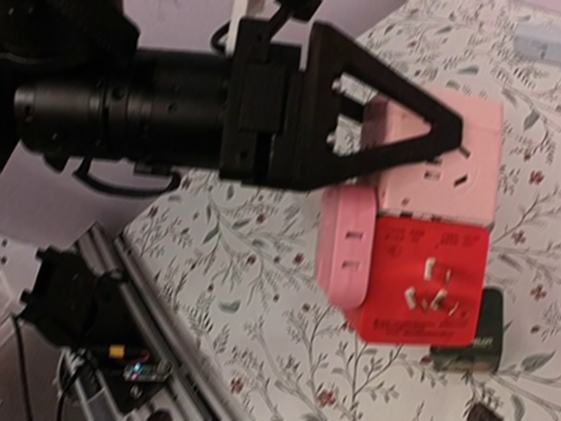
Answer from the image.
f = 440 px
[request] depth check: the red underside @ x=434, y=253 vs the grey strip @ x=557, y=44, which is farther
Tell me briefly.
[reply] The farther one is the grey strip.
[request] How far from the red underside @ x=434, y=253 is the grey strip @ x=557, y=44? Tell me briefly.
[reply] Straight line: 46.2 cm.
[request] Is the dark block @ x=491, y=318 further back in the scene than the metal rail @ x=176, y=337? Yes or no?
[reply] No
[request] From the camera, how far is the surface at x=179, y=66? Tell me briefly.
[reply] Depth: 17.9 cm.
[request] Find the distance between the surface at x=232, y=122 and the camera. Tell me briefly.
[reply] Approximately 15.9 cm.
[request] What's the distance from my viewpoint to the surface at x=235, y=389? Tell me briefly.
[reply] I'd say 40.9 cm.
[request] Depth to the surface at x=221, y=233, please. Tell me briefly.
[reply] Around 54.1 cm.
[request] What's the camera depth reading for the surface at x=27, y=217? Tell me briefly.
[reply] About 58.8 cm from the camera.
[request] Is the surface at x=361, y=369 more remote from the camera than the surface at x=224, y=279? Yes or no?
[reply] No
